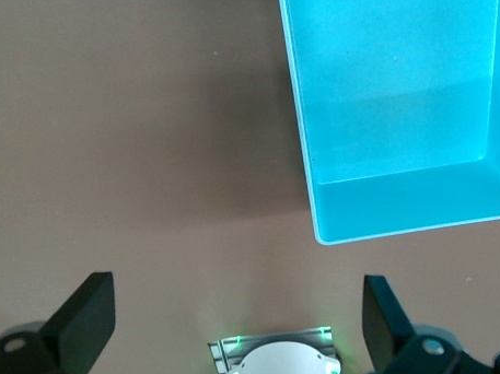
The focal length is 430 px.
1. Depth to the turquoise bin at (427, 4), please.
17.4 inches
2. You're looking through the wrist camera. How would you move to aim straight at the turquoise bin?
7.0 inches to the right and 6.3 inches up
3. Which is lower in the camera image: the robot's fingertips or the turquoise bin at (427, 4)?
the robot's fingertips
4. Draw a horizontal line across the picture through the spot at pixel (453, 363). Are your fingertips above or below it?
above
